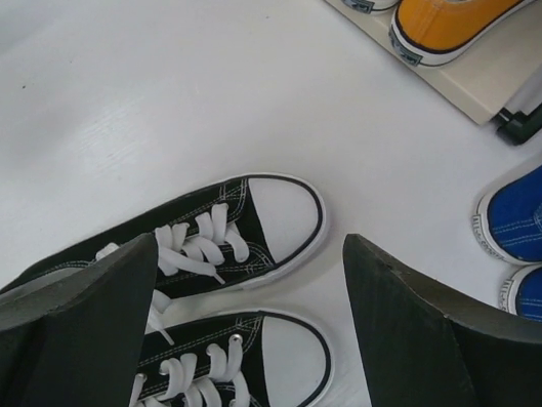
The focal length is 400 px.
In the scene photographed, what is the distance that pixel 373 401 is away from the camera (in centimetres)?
11.6

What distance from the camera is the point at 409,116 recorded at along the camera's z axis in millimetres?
368

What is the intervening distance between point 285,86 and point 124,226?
0.624 ft

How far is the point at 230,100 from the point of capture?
367 millimetres

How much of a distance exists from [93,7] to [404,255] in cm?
37.6

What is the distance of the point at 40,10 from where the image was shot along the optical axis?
0.383 meters

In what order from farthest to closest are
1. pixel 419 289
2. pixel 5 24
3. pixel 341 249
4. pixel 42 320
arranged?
pixel 5 24
pixel 341 249
pixel 419 289
pixel 42 320

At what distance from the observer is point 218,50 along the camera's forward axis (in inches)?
14.87

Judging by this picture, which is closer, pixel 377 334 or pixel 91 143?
pixel 377 334

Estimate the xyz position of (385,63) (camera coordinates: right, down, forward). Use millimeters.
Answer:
(109, -133, 379)

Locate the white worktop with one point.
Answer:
(118, 84)

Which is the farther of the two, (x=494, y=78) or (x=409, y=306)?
(x=494, y=78)

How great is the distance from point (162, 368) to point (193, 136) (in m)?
0.194

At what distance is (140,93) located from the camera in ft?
1.203

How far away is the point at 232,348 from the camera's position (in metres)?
0.277

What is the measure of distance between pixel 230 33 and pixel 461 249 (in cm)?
28.9

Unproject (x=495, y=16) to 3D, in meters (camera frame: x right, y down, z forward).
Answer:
(0.184, -0.153, 0.327)

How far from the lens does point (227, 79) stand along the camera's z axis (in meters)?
0.372
